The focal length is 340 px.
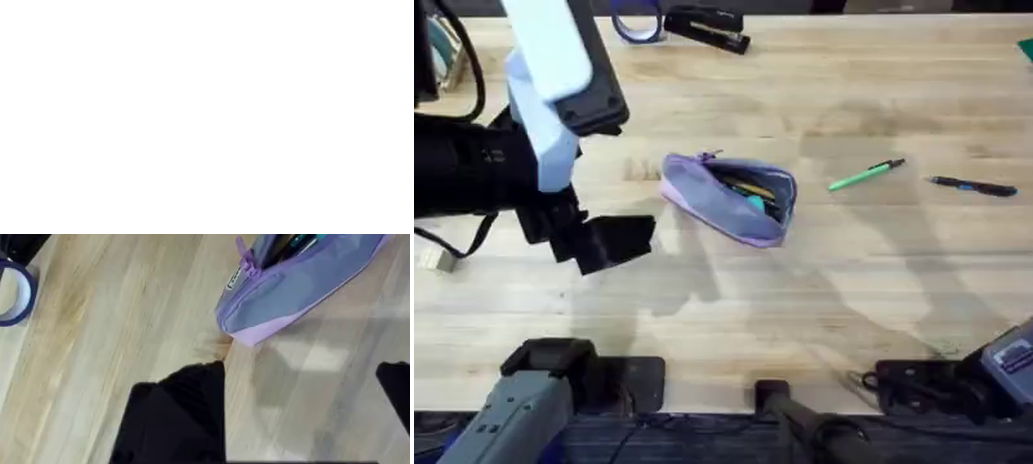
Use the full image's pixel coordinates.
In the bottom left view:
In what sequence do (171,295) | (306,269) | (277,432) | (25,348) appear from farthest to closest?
(25,348), (171,295), (277,432), (306,269)

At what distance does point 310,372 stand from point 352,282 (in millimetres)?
113

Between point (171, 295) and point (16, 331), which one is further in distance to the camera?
point (16, 331)

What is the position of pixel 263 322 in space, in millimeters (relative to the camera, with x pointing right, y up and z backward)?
(65, 29, -364)

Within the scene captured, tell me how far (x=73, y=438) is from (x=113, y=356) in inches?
5.46

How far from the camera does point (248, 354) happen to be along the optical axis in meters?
0.41

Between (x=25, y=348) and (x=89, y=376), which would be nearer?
(x=89, y=376)

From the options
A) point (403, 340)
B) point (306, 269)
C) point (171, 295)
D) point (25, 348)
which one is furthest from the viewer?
point (25, 348)

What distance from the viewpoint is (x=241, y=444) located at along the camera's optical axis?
41.4 cm

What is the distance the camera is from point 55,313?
0.53 meters

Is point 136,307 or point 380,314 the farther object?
point 136,307

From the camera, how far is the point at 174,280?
0.45 m

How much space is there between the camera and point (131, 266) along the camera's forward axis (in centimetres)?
47.8

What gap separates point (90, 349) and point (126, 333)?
0.07 m

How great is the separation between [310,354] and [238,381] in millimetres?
95

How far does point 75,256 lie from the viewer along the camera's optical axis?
0.52 meters

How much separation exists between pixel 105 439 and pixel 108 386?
75 mm

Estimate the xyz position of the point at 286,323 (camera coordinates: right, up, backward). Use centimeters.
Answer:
(9.3, 2.9, -37.4)

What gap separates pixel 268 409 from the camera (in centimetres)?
40.2

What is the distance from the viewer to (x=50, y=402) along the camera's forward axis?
1.729 ft

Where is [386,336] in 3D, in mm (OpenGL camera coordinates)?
(198, 14, -355)

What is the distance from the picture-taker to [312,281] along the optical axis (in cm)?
31.5

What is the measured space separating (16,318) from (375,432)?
0.52 meters
